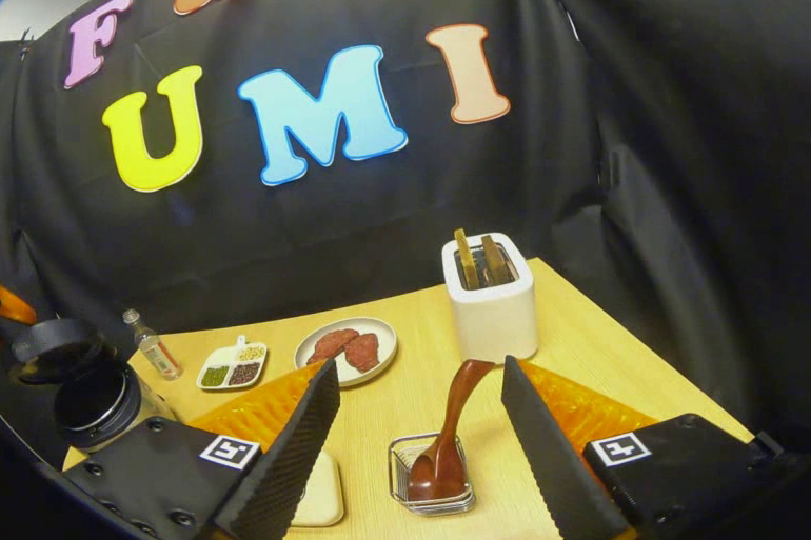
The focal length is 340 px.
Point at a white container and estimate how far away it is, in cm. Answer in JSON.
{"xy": [494, 311], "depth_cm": 43.8}
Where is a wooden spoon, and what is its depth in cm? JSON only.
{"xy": [438, 479], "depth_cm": 21.5}
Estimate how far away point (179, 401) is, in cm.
46.7
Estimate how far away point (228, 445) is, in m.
0.061
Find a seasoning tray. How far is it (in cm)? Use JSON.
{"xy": [241, 356], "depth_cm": 59.7}
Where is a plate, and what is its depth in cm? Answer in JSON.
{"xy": [368, 324], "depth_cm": 65.7}
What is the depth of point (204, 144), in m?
0.660
